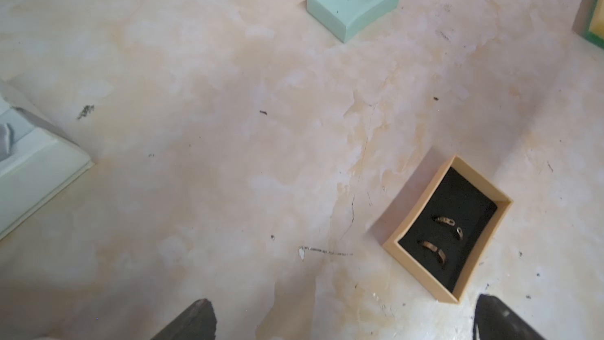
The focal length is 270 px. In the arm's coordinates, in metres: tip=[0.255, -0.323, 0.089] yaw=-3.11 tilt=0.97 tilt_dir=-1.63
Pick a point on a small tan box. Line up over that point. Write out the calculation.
Small tan box: at (456, 163)
Spot straight below the gripper: (325, 316)
Offset right in the picture ≈ 0.091 m
Offset up in the picture ≈ 0.090 m
Picture right, in the arm's axes = (cos(yaw), sin(yaw)) = (cos(-3.11), sin(-3.11)) = (-1.000, -0.032)
Picture up, in the arm's axes = (-sin(yaw), cos(yaw)) = (0.032, -1.000)
Move = offset right × picture right + offset up × picture up = 0.091 × (-1.000, -0.032) + 0.090 × (0.032, -1.000) = (-0.088, -0.093) m
Goal = tip + move = (0.255, -0.323) + (-0.088, -0.093) = (0.167, -0.416) m
Length of the move = √((-0.088)² + (-0.093)²) = 0.128 m
Lined up before the move (within 0.02 m)? 0.128 ≥ 0.02, so no
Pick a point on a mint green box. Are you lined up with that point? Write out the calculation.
Mint green box: at (353, 1)
Spot straight below the gripper: (325, 316)
Offset right in the picture ≈ 0.018 m
Offset up in the picture ≈ 0.241 m
Picture right, in the arm's axes = (cos(yaw), sin(yaw)) = (cos(-3.11), sin(-3.11)) = (-1.000, -0.032)
Picture up, in the arm's axes = (-sin(yaw), cos(yaw)) = (0.032, -1.000)
Move = offset right × picture right + offset up × picture up = 0.018 × (-1.000, -0.032) + 0.241 × (0.032, -1.000) = (-0.010, -0.242) m
Goal = tip + move = (0.255, -0.323) + (-0.010, -0.242) = (0.245, -0.565) m
Length of the move = √((-0.010)² + (-0.242)²) = 0.242 m
Lined up (within 0.02 m)? 0.242 ≥ 0.02, so no
